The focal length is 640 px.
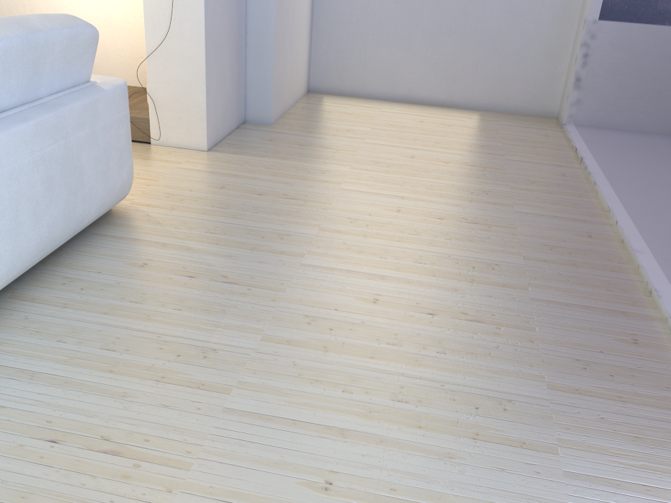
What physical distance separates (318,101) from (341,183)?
1.85 m

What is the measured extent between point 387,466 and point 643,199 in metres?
2.50

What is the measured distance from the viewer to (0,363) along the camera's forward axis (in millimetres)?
1846

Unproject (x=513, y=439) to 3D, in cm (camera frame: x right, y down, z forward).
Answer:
(48, 50, 172)

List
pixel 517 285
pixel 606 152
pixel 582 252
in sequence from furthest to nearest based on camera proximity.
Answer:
pixel 606 152
pixel 582 252
pixel 517 285

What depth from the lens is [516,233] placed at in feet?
9.74

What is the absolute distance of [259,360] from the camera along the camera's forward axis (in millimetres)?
1950

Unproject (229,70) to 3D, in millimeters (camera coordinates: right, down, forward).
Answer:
(-653, -1113, 3927)

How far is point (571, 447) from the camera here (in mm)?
1708

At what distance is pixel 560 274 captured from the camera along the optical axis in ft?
8.61

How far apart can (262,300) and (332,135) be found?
2176mm

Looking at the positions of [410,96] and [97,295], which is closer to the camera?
[97,295]

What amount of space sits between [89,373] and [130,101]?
2.60 meters

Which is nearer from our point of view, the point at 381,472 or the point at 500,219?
the point at 381,472

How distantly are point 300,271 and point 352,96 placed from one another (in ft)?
10.3

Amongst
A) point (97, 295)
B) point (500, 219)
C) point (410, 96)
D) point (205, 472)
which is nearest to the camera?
point (205, 472)

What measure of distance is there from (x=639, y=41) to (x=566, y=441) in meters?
3.73

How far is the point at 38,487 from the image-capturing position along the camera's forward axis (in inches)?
57.3

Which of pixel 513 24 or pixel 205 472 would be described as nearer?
pixel 205 472

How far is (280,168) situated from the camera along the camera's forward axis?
355 cm

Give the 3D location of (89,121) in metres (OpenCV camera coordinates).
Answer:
(-0.94, -0.50, 2.43)

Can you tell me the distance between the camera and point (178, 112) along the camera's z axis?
12.0 feet

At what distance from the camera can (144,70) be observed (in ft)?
14.2
